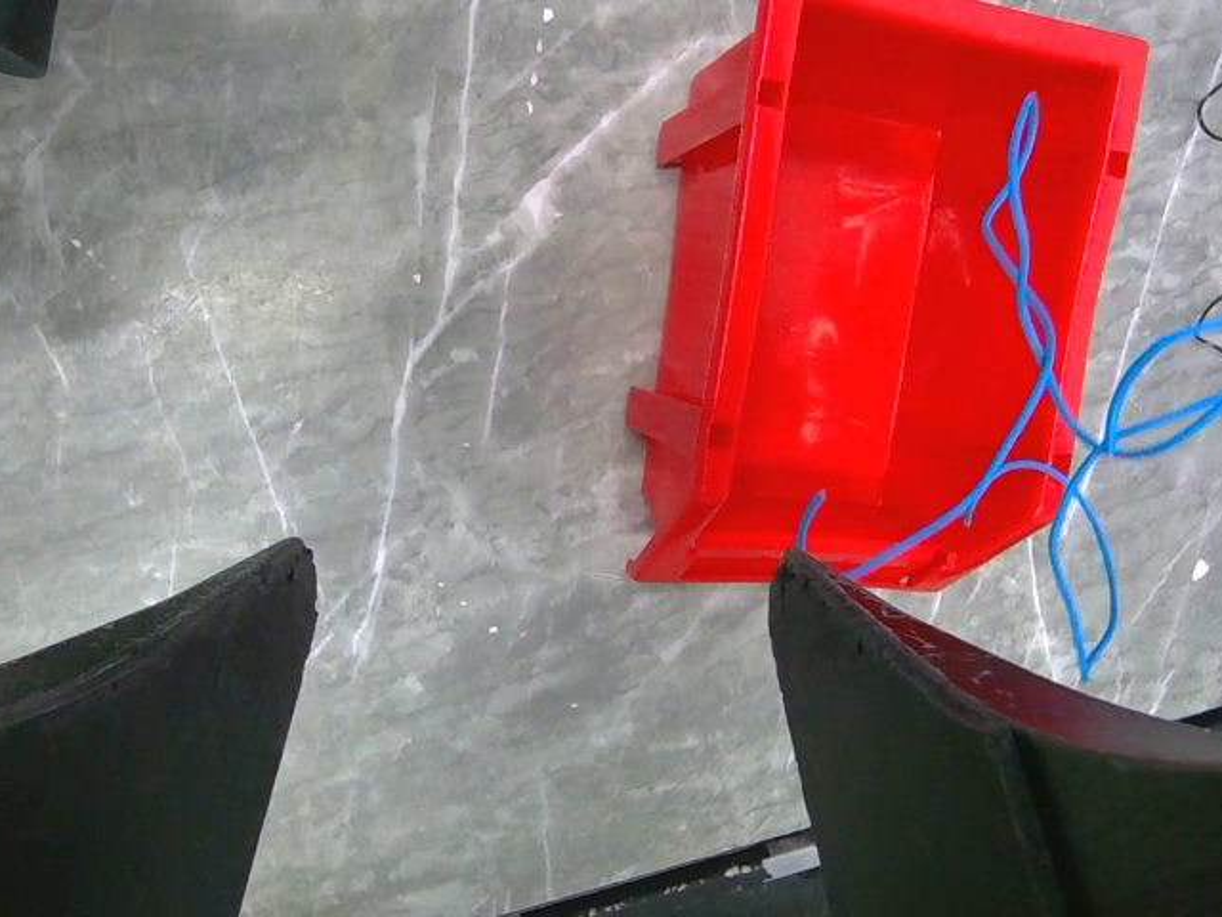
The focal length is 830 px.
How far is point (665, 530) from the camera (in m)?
0.254
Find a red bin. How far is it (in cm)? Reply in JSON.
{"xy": [844, 371], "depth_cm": 31.0}
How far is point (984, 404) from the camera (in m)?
0.279
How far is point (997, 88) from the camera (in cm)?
25.3
